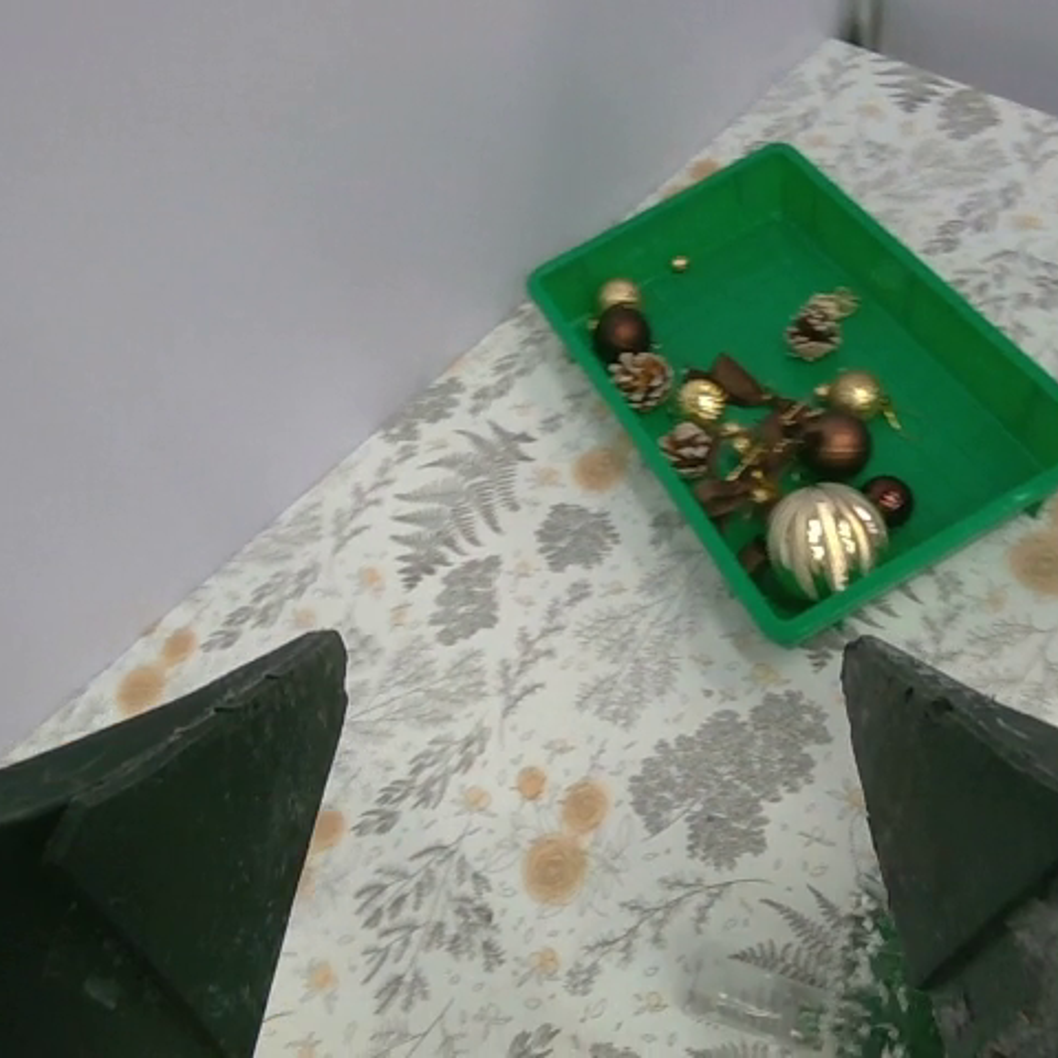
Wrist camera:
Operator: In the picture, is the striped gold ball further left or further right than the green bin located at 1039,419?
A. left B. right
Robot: A. left
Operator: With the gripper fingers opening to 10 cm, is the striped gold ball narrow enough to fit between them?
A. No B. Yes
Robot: B. Yes
